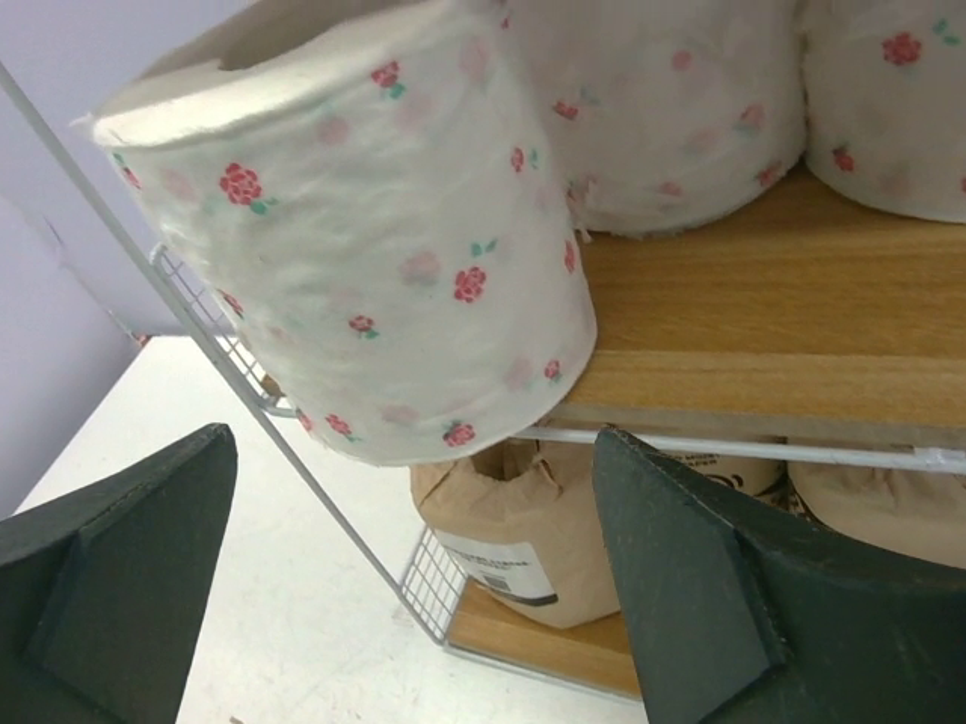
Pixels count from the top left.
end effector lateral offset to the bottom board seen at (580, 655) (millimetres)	right 91
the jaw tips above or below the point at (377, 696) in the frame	above
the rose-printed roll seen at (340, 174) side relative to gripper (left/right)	left
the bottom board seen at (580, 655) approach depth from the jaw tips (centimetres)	2.9
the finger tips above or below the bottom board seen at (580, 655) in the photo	above
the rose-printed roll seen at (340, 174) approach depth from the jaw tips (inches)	1.3
